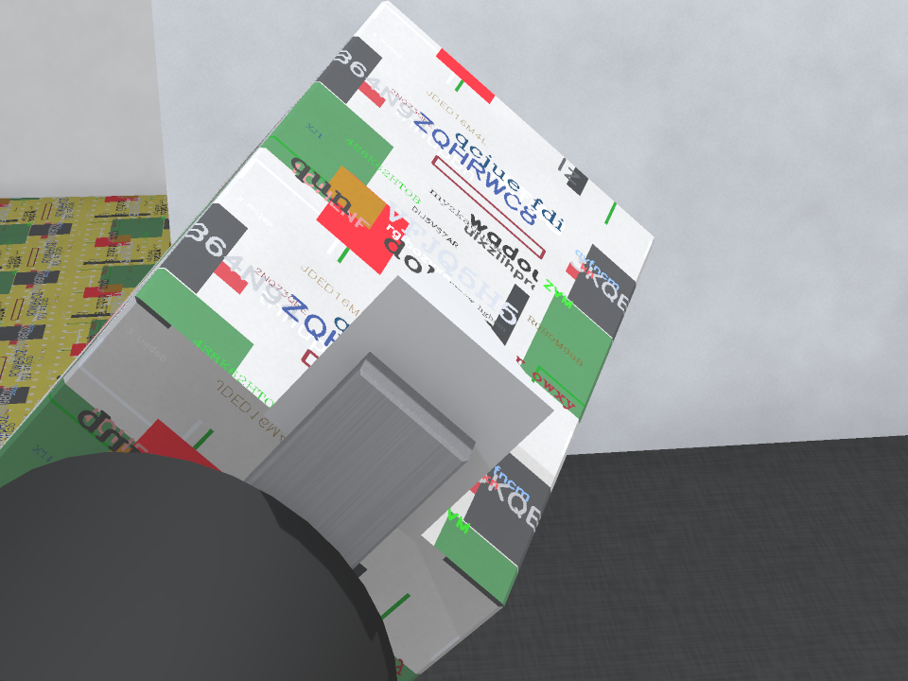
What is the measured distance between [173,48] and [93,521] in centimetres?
60.6

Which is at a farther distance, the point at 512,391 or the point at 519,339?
the point at 519,339

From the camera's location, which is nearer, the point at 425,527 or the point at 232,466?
the point at 425,527

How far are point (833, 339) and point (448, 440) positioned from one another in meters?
0.680

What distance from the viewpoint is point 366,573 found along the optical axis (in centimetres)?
31.5

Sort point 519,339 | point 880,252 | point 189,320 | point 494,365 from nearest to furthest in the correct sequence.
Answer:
point 494,365 → point 189,320 → point 519,339 → point 880,252

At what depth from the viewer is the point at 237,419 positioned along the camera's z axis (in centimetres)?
30.7

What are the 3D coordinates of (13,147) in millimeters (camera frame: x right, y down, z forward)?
(-740, -325, 3333)

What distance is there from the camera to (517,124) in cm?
40.6

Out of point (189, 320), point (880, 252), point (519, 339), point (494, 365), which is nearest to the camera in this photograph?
point (494, 365)

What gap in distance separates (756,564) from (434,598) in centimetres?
54.0

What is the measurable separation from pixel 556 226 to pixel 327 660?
0.152 metres

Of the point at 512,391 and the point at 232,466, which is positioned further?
the point at 232,466

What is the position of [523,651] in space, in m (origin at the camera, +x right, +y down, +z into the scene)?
(0.027, 0.122, 0.776)

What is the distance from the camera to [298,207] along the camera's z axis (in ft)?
1.116

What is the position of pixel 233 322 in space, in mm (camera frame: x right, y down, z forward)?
(-35, -3, 311)

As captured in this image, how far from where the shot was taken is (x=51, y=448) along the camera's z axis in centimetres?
32.1

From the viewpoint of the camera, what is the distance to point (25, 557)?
0.251m

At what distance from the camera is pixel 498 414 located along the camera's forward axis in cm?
26.7

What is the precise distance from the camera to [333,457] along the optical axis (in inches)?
10.56

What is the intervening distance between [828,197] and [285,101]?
24.7 cm

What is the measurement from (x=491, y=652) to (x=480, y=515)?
0.465m

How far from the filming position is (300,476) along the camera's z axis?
271 millimetres
